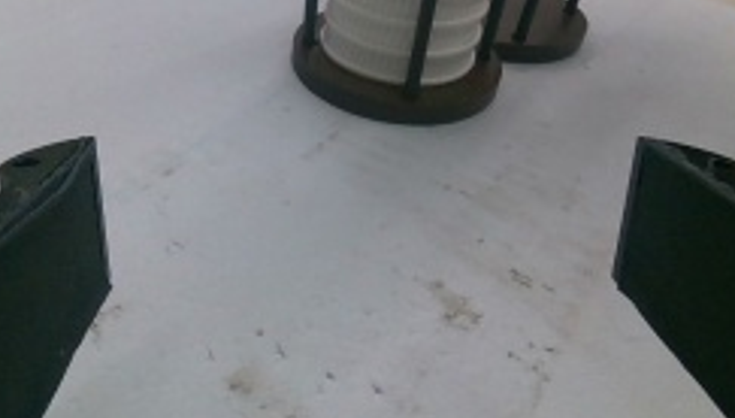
(1) the depth at the spot at column 479, row 310?
Solution: It's roughly 22.8cm from the lens.
(2) hey which is further back, the spot at column 83, row 289 or the spot at column 527, row 216
Solution: The spot at column 527, row 216 is the more distant one.
(3) What's the distance to the spot at column 28, row 386 from the camera position?
Solution: 7.0cm from the camera.
(4) Now determine: the spot at column 249, row 92 or the spot at column 170, row 210, which is farther from the camera?
Solution: Looks like the spot at column 249, row 92.
(5) Tell me how far into the scene the spot at column 555, row 53 sits, measured from the camera.
Solution: Looks like 37.5cm.
(6) I'd like to know the distance between the spot at column 249, row 92 and the spot at column 479, row 310.
Solution: Best guess: 15.3cm.
